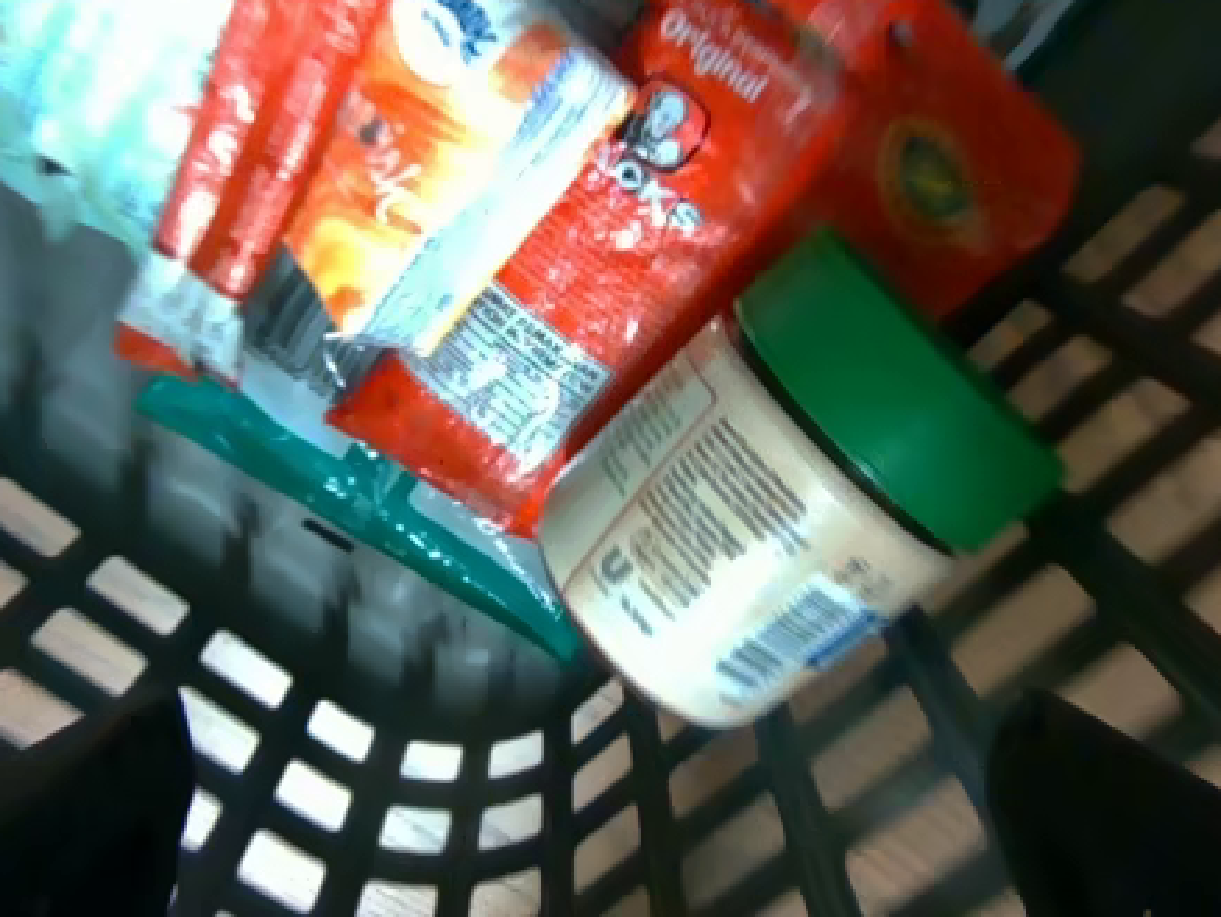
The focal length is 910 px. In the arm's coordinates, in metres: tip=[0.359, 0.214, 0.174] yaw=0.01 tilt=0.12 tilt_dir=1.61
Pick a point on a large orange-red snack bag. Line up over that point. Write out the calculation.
Large orange-red snack bag: at (636, 257)
Where the gripper would land: (582, 396)
Gap right in the image ≈ 0.011 m
Gap up in the image ≈ 0.031 m
Image right, in the arm's axes = (cos(yaw), sin(yaw)) = (cos(0.01), sin(0.01)) = (1.000, 0.010)
Image up, in the arm's axes = (-sin(yaw), cos(yaw)) = (-0.010, 1.000)
Move = gap right · image right + gap up · image up = 0.011 · (1.000, 0.010) + 0.031 · (-0.010, 1.000) = (0.011, 0.031) m
Target = tip + move = (0.359, 0.214) + (0.011, 0.031) = (0.370, 0.245) m
Distance to move = √(0.011² + 0.031²) = 0.033 m
Lined up before moving (within 0.02 m)? 0.033 ≥ 0.02, so no
